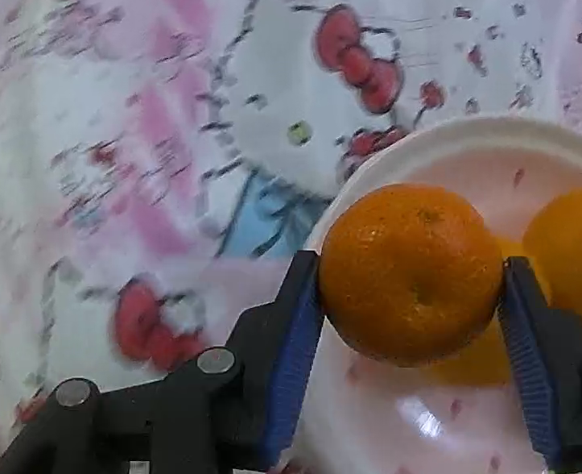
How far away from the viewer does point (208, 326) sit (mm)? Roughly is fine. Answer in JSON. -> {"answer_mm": 195}
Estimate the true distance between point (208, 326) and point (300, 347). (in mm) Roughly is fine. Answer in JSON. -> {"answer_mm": 102}
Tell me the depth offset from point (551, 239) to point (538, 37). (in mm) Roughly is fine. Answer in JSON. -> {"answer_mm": 47}
